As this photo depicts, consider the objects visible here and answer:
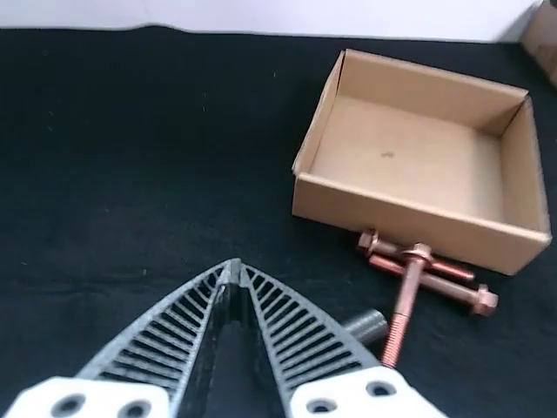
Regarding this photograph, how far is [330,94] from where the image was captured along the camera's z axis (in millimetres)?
321

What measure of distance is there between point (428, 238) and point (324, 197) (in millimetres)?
70

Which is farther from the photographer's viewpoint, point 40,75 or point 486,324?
point 40,75

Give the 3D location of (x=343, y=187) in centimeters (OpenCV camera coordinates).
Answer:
(4.4, -0.9, 23.8)

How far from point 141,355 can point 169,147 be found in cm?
24.1

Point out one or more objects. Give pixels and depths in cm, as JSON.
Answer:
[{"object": "box", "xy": [409, 209], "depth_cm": 23.4}, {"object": "black sleeve", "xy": [365, 325], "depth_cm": 21.7}]

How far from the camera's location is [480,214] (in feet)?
0.936

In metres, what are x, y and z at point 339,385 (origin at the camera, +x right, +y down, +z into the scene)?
(0.013, 0.035, 0.076)

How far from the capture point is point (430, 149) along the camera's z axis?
1.062ft

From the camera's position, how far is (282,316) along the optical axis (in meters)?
0.102

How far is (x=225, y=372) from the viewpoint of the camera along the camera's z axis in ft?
0.670

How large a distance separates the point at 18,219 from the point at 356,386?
25.3 centimetres

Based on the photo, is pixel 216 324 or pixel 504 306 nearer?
pixel 216 324

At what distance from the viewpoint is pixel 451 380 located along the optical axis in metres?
0.212

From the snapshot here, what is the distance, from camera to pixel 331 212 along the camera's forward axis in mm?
261

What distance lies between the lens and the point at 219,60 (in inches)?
15.34

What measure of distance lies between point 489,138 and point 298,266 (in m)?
0.212

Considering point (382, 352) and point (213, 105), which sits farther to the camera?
point (213, 105)
